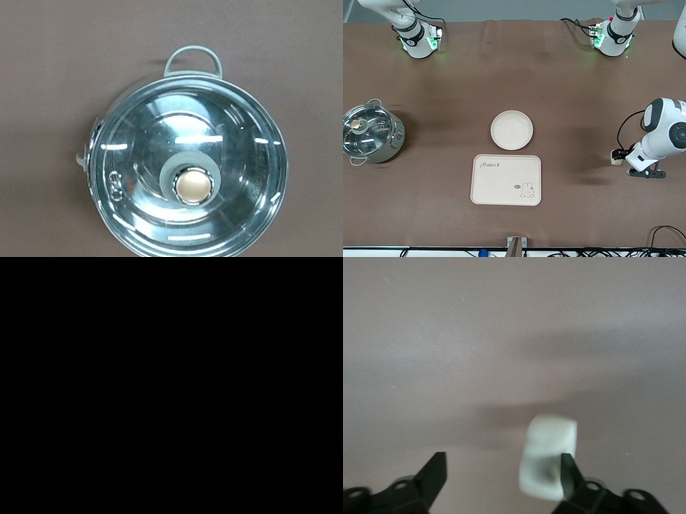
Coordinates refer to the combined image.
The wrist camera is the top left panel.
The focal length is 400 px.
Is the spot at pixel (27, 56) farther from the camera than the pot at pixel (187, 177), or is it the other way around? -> the spot at pixel (27, 56)
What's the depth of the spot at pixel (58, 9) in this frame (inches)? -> about 22.7in
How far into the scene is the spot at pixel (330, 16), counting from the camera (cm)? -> about 61.7cm
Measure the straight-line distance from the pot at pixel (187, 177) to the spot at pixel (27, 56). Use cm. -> about 32.1cm
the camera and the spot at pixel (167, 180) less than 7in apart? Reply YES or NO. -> NO
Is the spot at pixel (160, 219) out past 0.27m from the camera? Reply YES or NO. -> YES
